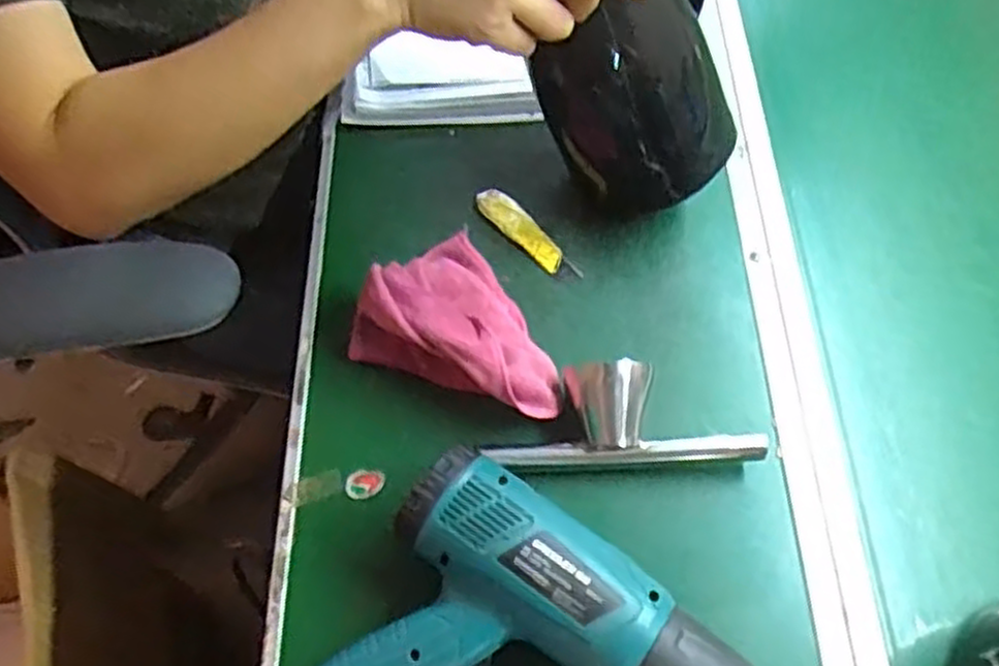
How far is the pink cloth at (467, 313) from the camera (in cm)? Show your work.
Edges: (355, 308), (559, 374)
Actual size parallel to the image plane: about 15.0 cm
Apparent size = sqrt((559 - 355)^2 + (374 - 308)^2) = 214 px
Focal length: about 810 px
Depth = focal length * actual size / apparent size = 810 * 15.0 / 214 = 56.8 cm
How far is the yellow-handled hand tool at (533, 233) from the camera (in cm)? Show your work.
Edges: (483, 190), (578, 278)
Actual size parallel to the image plane: about 10.1 cm
Apparent size = sqrt((578 - 483)^2 + (278 - 190)^2) = 129 px
Depth = focal length * actual size / apparent size = 810 * 10.1 / 129 = 63.4 cm
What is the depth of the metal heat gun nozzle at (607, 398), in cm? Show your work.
Edges: (616, 359), (615, 449)
Actual size parallel to the image plane: about 6.0 cm
Apparent size = sqrt((616 - 615)^2 + (449 - 359)^2) = 90 px
Depth = focal length * actual size / apparent size = 810 * 6.0 / 90 = 54.0 cm
